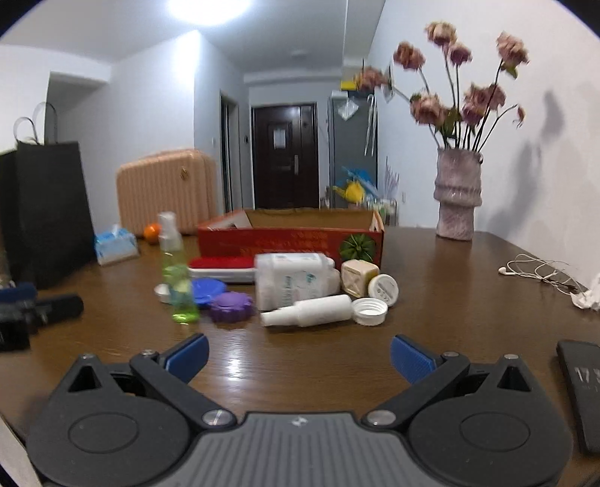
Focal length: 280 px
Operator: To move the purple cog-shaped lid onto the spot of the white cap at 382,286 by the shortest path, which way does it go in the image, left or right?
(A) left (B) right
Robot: B
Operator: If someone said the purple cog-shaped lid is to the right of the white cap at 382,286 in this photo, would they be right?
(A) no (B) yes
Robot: A
